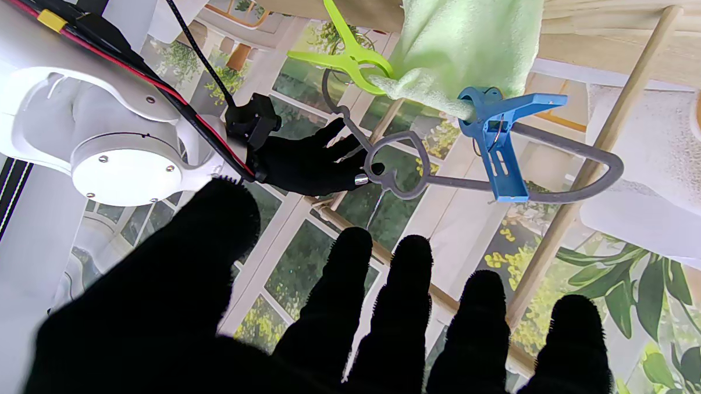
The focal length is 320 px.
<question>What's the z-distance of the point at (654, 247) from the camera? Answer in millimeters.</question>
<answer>410 mm.</answer>
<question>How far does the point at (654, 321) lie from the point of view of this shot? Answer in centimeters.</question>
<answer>39.6 cm.</answer>
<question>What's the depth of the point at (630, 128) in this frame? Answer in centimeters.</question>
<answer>45.3 cm.</answer>
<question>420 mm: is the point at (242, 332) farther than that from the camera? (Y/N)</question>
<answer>Y.</answer>
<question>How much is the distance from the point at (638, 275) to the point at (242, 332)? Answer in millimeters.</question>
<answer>681 mm.</answer>
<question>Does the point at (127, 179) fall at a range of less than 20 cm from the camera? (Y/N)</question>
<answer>N.</answer>
